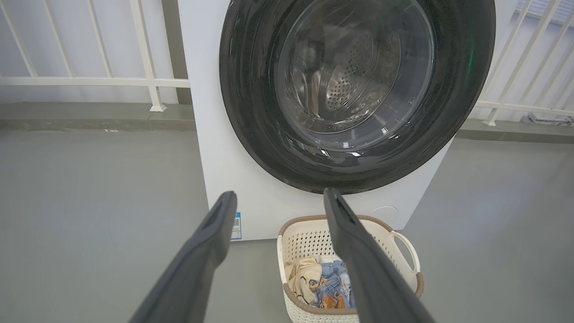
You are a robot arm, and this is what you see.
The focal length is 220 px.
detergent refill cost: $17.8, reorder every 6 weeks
dist the basket @ [309, 220] to the white railing @ [89, 82]? [centimeters]
Roughly 128.6 centimeters in a straight line.
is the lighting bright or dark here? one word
Bright
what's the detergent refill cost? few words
$17.8 per refill
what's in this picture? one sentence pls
Two dark gripper fingers point toward a cream basket of clothes on a grey floor, below a white washer with a round dark-rimmed door.
Tell me how far it is between the spot at pixel [424, 11] and the door @ [251, 112]. [centimeters]
I get 32.7 centimeters.
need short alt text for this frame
A gripper reaches toward a laundry basket in front of a front-loading washing machine.
